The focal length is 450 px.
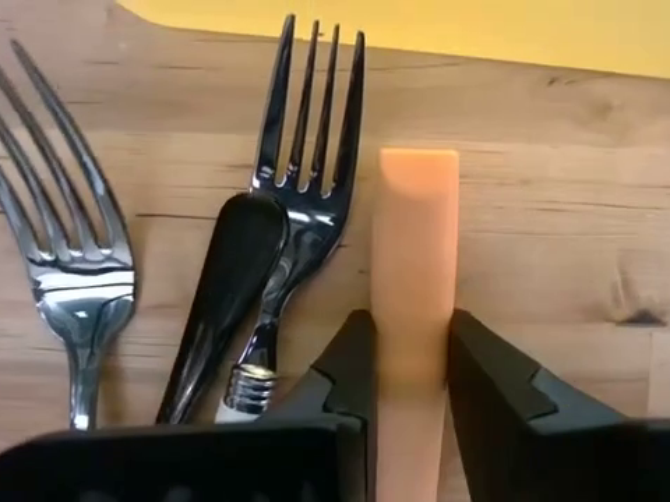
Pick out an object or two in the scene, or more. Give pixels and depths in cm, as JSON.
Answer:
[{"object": "orange-handled utensil", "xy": [415, 225], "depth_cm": 9.0}]

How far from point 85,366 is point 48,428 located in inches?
0.76

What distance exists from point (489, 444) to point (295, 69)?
3.24 inches

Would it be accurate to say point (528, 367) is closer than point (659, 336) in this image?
Yes

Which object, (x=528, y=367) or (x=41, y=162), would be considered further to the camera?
(x=41, y=162)

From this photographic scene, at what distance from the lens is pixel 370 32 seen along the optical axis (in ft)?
0.321

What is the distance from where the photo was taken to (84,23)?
3.94 inches

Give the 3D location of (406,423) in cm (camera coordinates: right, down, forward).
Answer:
(1.5, 3.7, 9.5)

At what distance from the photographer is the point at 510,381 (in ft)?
0.222

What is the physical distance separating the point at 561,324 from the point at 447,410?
3.3 centimetres

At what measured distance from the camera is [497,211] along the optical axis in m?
0.099

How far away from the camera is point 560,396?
0.204 feet

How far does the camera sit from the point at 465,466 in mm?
81

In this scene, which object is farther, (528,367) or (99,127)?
(99,127)

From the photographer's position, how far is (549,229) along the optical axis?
99 millimetres

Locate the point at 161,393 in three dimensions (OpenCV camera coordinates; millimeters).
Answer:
(-38, 32, 104)

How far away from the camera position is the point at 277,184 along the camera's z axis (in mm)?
97

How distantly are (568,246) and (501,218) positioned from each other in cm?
1.7
